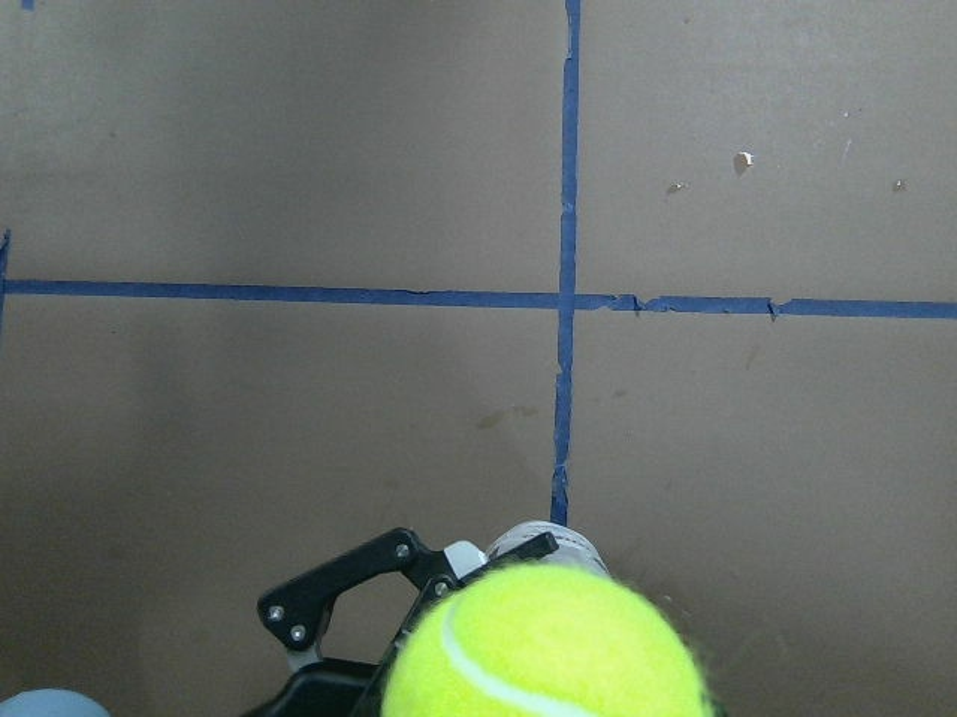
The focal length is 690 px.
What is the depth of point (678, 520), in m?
0.42
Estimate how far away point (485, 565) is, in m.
0.23
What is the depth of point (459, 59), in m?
0.46
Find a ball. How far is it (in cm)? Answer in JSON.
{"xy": [540, 638], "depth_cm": 13.9}
